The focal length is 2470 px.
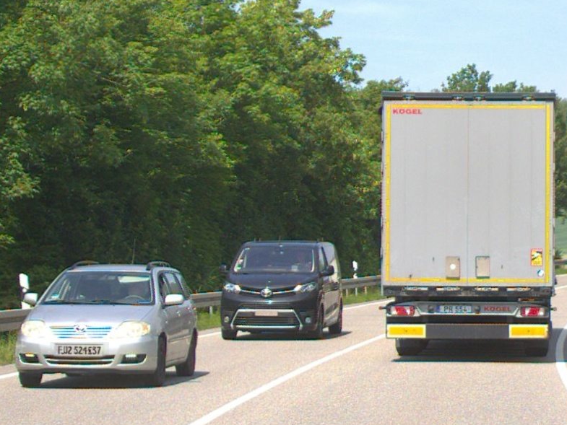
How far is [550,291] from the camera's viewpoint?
3535cm

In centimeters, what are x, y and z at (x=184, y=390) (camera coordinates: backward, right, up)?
(-2889, -115, -206)

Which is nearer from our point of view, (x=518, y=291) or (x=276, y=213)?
(x=518, y=291)

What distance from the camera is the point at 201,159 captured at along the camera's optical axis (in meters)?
64.3

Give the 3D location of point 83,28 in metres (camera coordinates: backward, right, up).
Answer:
(-51.95, -4.15, 3.80)

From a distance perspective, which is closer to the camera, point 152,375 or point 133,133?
point 152,375

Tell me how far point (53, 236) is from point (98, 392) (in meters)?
31.8

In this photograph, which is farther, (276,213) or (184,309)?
(276,213)

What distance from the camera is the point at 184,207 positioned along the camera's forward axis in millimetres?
68447

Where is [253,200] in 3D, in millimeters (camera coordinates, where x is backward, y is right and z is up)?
(-75604, -916, 353)

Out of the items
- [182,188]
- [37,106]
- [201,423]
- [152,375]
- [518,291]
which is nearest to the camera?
[201,423]

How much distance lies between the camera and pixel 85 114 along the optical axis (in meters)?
53.0

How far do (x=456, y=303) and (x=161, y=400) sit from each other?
11848 millimetres

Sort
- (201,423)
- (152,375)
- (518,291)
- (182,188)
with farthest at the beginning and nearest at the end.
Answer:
(182,188) > (518,291) > (152,375) > (201,423)

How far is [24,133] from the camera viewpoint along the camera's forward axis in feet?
192

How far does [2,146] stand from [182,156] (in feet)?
37.5

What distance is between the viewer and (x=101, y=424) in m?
23.2

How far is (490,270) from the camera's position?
35427 mm

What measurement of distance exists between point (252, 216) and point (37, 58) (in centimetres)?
2636

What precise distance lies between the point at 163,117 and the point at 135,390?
25662mm

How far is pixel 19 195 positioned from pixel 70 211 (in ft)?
26.0

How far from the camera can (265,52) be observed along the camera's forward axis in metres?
71.8

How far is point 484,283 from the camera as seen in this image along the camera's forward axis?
116ft
